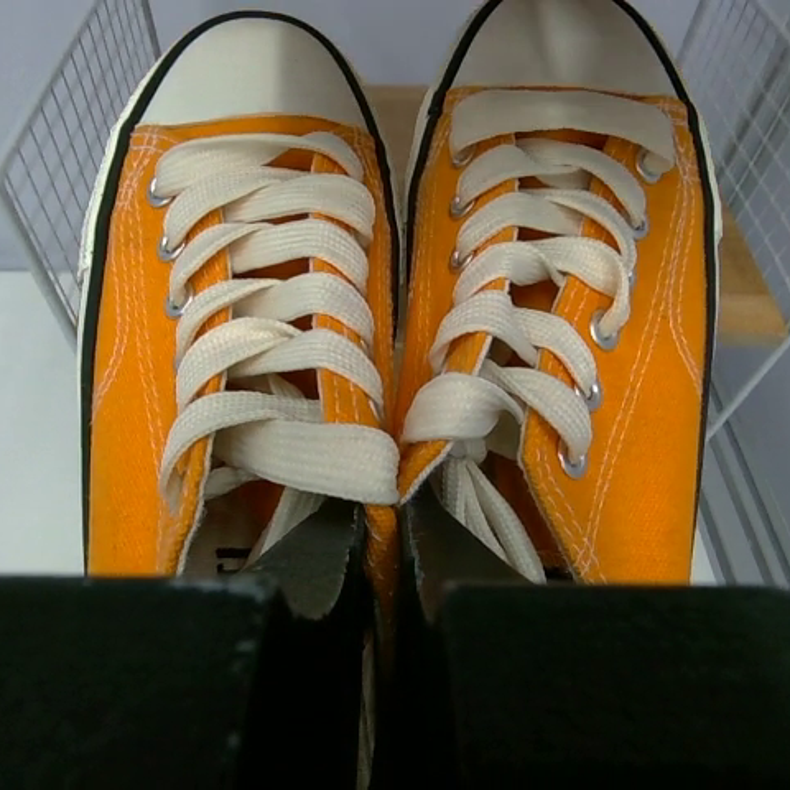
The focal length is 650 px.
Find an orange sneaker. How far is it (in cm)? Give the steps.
Location: (563, 226)
Edge pixels: (410, 279), (715, 299)
Apparent size = √((715 − 410)² + (299 − 279)²) = 306 px
Real size ≈ 7.2 cm
Distance from the camera = focal length × real size ÷ apparent size = 650 × 7.2 ÷ 306 = 15.3 cm
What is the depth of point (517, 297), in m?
0.145
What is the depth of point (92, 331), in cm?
15.8
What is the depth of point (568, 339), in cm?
13.5
